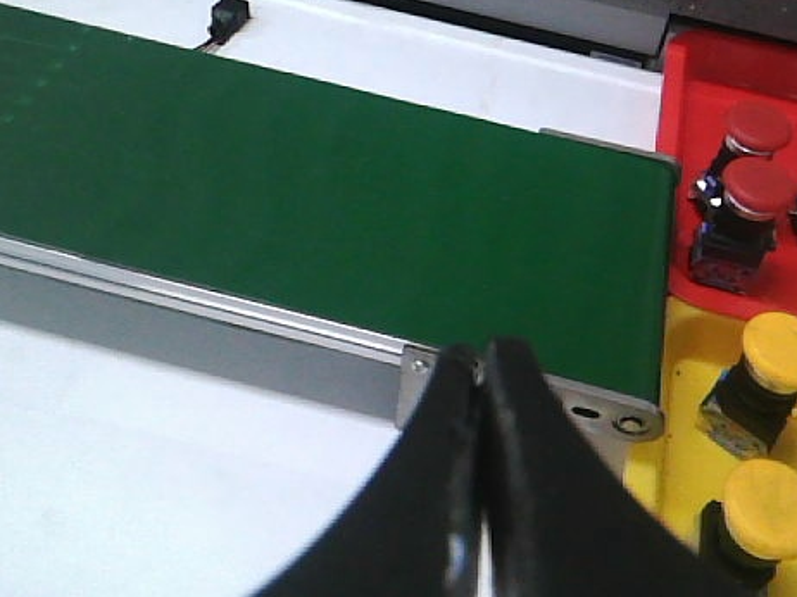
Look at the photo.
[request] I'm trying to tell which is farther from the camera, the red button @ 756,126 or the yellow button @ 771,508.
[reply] That would be the red button.
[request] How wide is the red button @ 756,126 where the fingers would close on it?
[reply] Probably around 3.7 centimetres.
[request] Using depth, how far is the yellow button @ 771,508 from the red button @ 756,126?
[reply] Approximately 22.0 centimetres.
